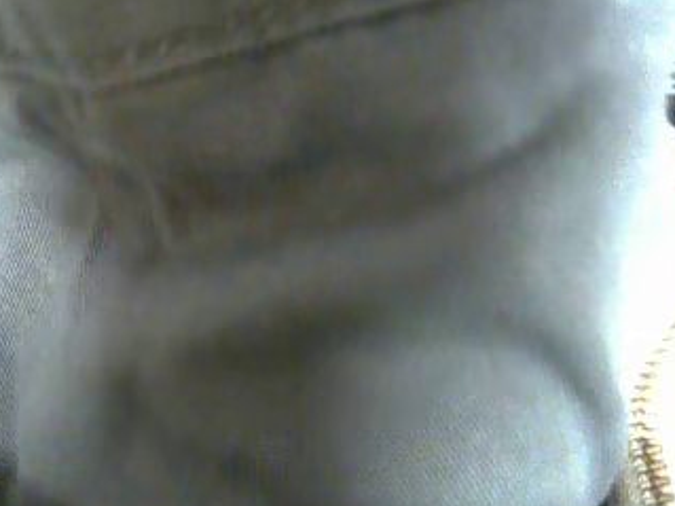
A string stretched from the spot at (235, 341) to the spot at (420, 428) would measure 0.025 m.
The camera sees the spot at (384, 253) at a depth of 0.092 m.
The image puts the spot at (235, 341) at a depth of 0.089 m.
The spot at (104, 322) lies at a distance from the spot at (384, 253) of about 0.039 m.
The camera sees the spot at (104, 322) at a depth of 0.091 m.
